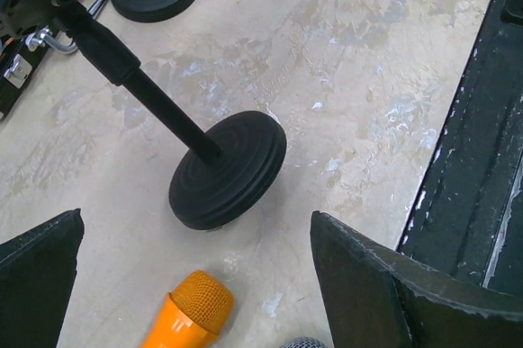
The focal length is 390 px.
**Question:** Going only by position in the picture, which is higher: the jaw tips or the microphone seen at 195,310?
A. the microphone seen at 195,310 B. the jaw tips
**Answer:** B

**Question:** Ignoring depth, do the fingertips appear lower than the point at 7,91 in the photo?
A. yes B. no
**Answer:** A

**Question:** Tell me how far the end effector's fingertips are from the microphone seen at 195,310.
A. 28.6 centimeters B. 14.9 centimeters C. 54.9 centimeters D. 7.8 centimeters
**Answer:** B

